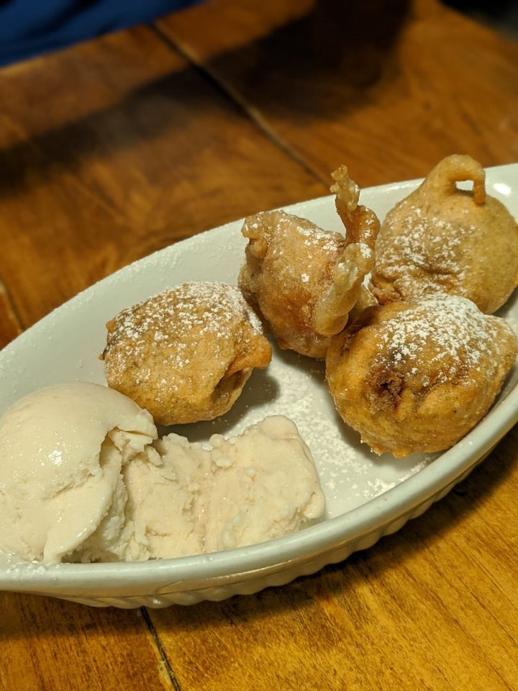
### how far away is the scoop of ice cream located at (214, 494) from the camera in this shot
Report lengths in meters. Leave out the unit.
0.276

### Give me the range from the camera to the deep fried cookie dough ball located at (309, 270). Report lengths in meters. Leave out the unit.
0.285

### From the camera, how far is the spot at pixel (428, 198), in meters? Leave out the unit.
0.305

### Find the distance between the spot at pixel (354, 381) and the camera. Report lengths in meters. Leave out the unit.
0.271

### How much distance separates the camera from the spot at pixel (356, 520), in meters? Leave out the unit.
0.239

